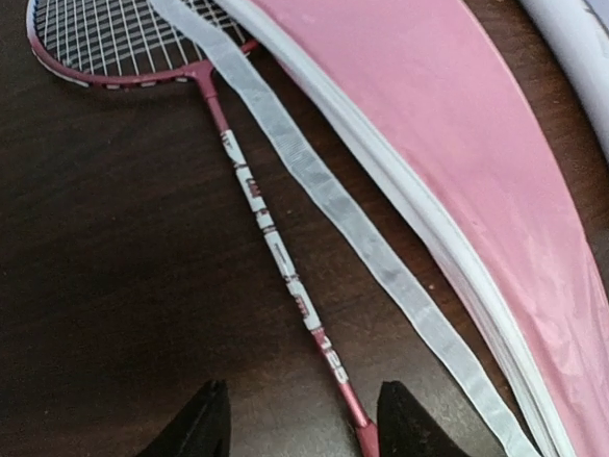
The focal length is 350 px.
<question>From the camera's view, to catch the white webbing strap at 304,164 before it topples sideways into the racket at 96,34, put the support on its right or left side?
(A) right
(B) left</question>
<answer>B</answer>
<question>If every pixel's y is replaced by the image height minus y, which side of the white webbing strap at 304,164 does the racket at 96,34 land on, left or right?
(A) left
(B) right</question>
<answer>A</answer>
